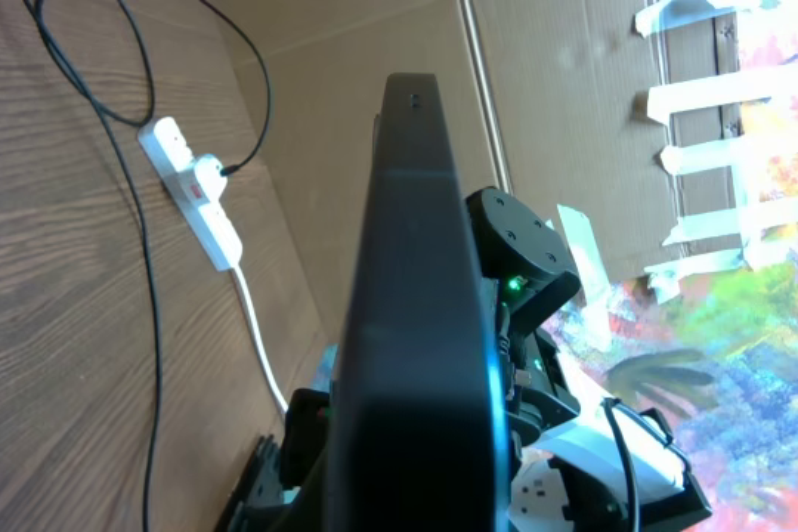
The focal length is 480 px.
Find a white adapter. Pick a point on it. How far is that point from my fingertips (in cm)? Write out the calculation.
Where the fingertips would meet: pixel (372, 436), depth ≈ 9.5 cm
White adapter: pixel (192, 178), depth ≈ 56.7 cm
Forward = object depth - fingertip depth = 56.7 - 9.5 = 47.2 cm
Right of the fingertips ≈ -21.7 cm
Down from the fingertips ≈ -13.9 cm
Total distance = √(forward² + right² + down²) = √(47.2² + (-21.7)² + (-13.9)²) = 53.8 cm
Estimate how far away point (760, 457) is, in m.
1.06
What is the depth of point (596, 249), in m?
0.95
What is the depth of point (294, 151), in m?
0.94
